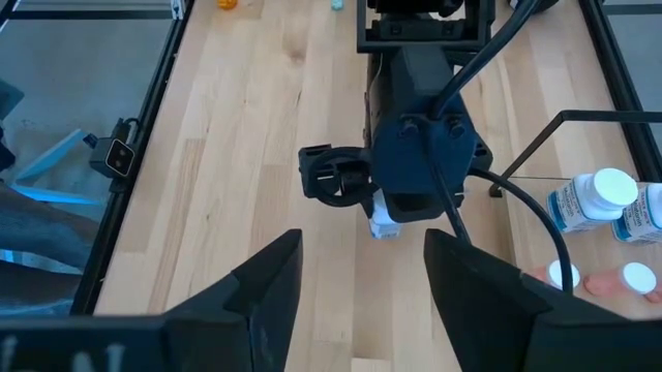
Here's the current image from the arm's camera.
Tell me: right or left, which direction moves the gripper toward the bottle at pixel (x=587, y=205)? right
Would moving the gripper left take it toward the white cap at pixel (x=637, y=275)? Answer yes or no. no
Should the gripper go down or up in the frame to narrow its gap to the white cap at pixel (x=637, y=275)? down
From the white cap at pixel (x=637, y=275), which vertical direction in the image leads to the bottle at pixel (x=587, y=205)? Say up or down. up
